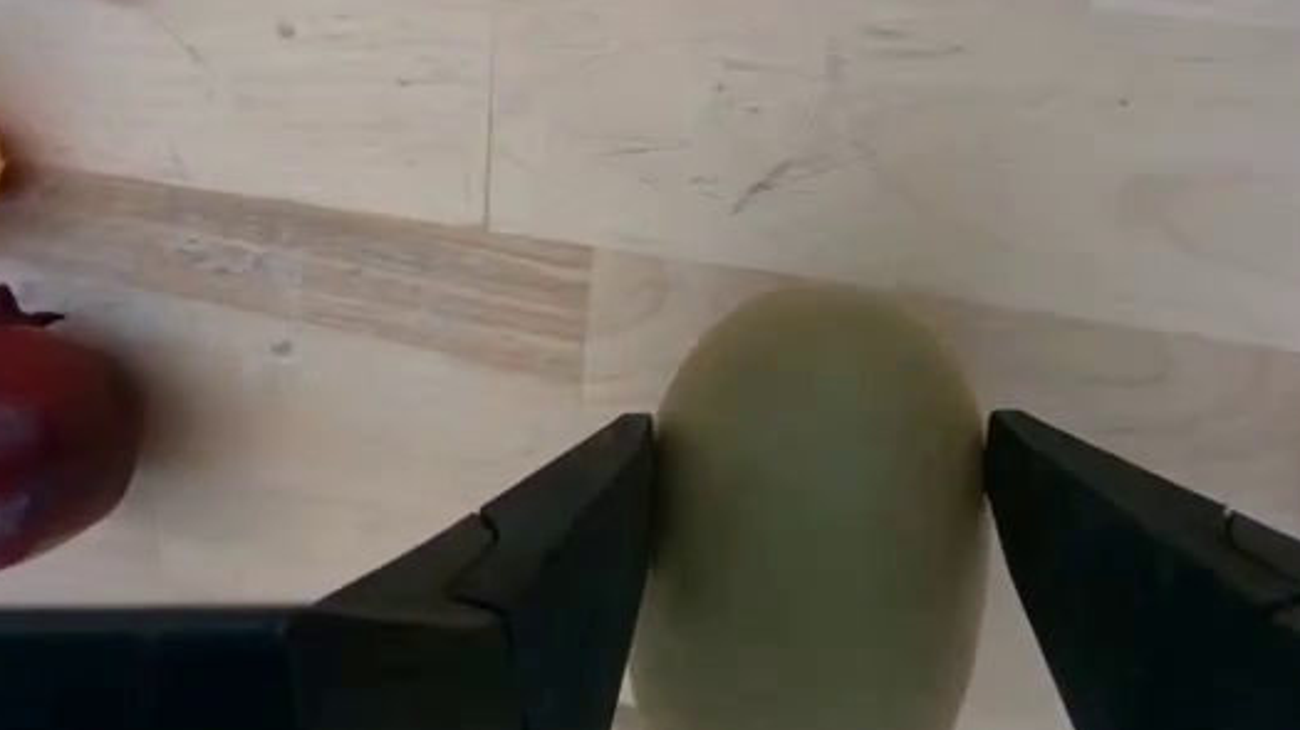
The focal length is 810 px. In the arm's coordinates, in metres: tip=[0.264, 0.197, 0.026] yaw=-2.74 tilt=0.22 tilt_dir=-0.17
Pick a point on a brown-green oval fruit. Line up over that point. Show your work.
Brown-green oval fruit: at (818, 575)
Where the gripper would land: (819, 440)
Offset right in the image ≈ 0.001 m
Offset up in the image ≈ -0.012 m
Image right, in the arm's axes = (cos(yaw), sin(yaw)) = (cos(-2.74), sin(-2.74)) = (-0.920, -0.391)
Image up, in the arm's axes = (-sin(yaw), cos(yaw)) = (0.391, -0.920)
Move = offset right × image right + offset up × image up = 0.001 × (-0.920, -0.391) + (-0.012) × (0.391, -0.920) = (-0.006, 0.011) m
New position = tip + move = (0.264, 0.197) + (-0.006, 0.011) = (0.258, 0.208) m
Length of the move = √((-0.006)² + 0.011²) = 0.013 m
Lined up before moving (within 0.02 m)? 0.013 < 0.02, so yes
